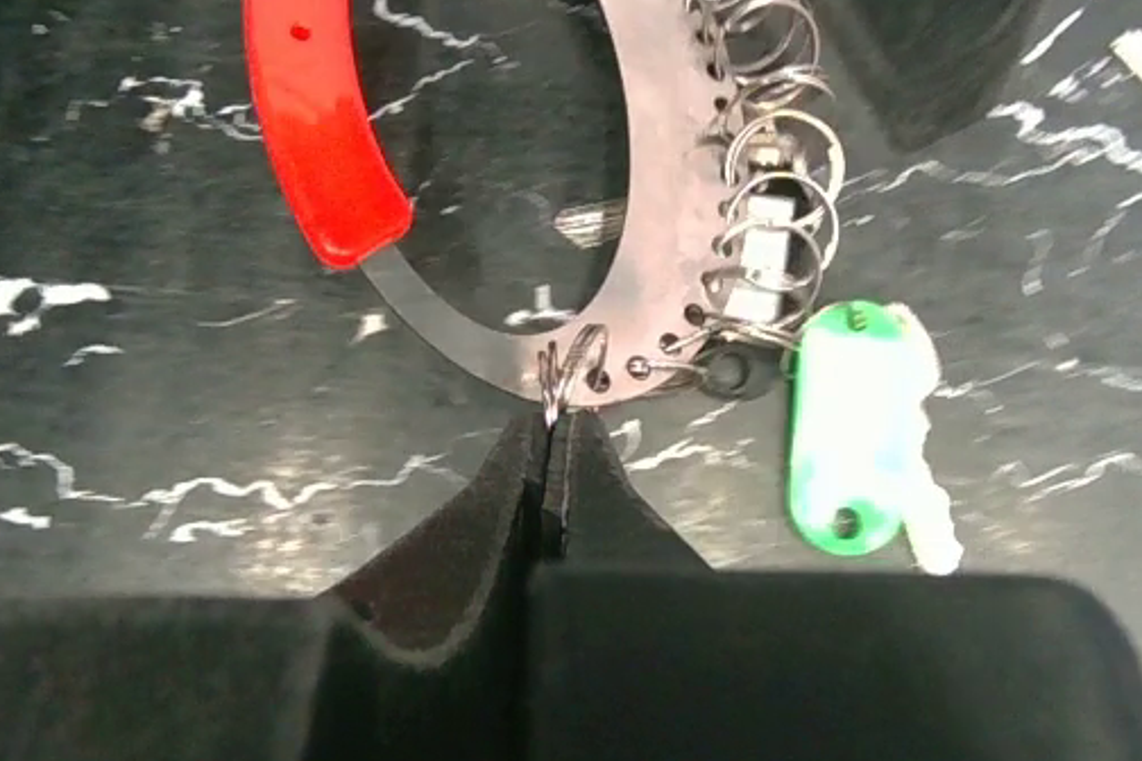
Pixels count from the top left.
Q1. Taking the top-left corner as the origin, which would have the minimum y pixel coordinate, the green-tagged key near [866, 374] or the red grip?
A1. the red grip

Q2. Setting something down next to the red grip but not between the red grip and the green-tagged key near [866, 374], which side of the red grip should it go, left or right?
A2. left

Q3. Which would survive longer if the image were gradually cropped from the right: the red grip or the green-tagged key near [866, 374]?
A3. the red grip

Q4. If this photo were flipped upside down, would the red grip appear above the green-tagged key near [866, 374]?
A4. no

